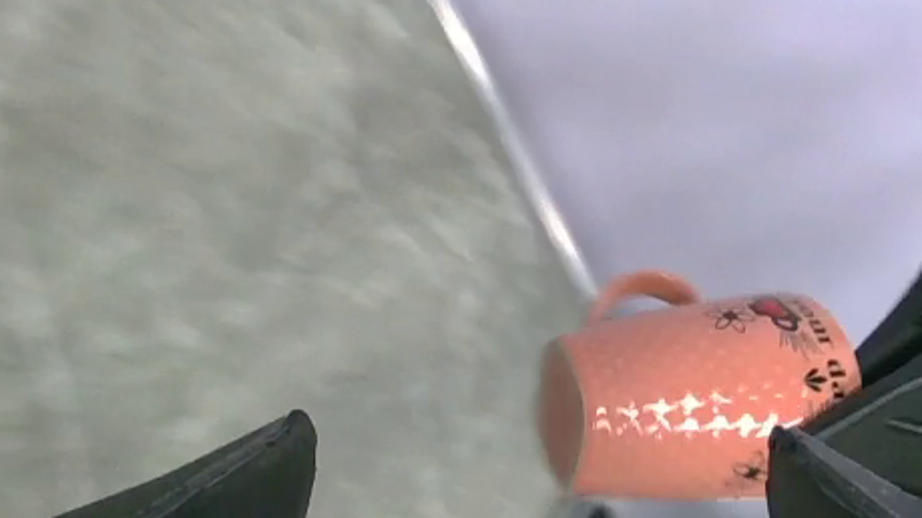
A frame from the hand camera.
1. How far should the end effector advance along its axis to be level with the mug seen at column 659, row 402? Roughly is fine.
About 2 inches, forward only.
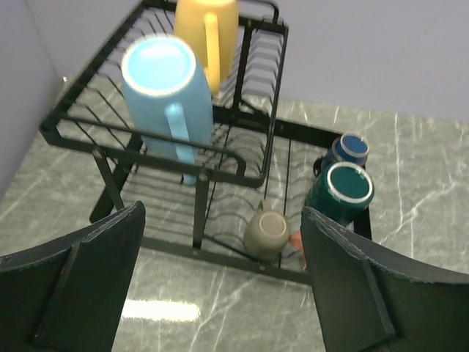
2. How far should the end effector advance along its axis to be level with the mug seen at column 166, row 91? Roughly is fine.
About 4 inches, forward only.
